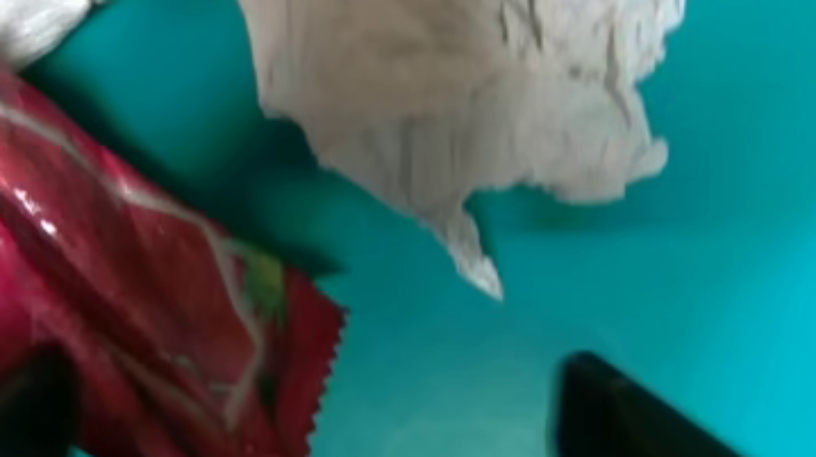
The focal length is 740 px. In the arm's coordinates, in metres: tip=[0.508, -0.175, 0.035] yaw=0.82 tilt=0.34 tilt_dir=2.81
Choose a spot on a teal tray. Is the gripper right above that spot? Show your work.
Teal tray: pixel (803, 280)
Going straight down, the gripper lands at: (340, 287)
Error right in the image: about 0.074 m
Error up in the image: about 0.005 m
Image right, in the arm's axes = (cos(yaw), sin(yaw)) = (cos(0.82), sin(0.82)) = (0.682, 0.731)
Image up, in the arm's axes = (-sin(yaw), cos(yaw)) = (-0.731, 0.682)
Move = error right * image right + error up * image up = 0.074 * (0.682, 0.731) + 0.005 * (-0.731, 0.682) = (0.047, 0.058) m
Target = tip + move = (0.508, -0.175) + (0.047, 0.058) = (0.555, -0.117) m
Distance to move = sqrt(0.047^2 + 0.058^2) = 0.075 m
Lined up (within 0.02 m)? 0.075 >= 0.02, so no
